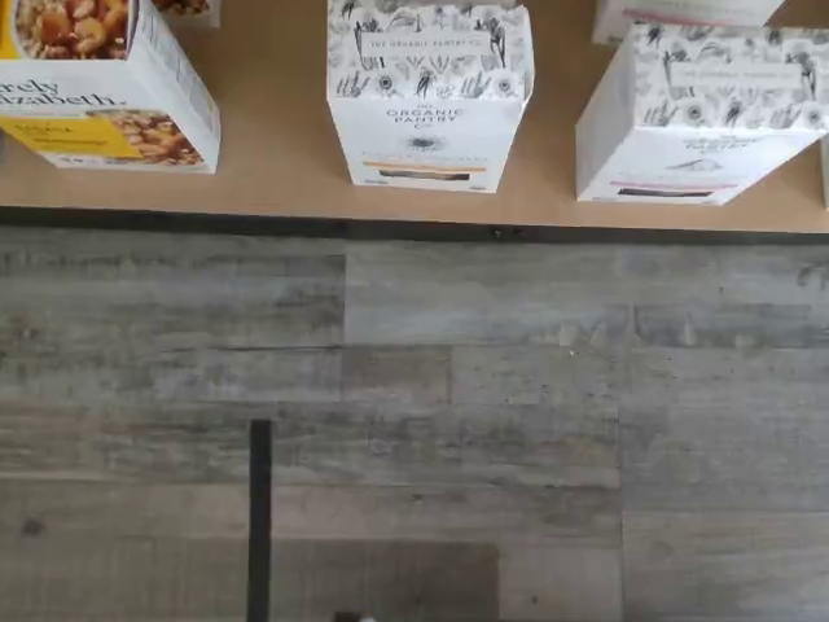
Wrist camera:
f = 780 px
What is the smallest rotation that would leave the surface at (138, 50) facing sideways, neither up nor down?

Roughly 2 degrees.

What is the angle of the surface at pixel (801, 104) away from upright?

Roughly 82 degrees.

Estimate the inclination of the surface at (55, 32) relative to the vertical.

Roughly 82 degrees.

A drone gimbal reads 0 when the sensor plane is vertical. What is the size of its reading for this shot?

Roughly 82 degrees.

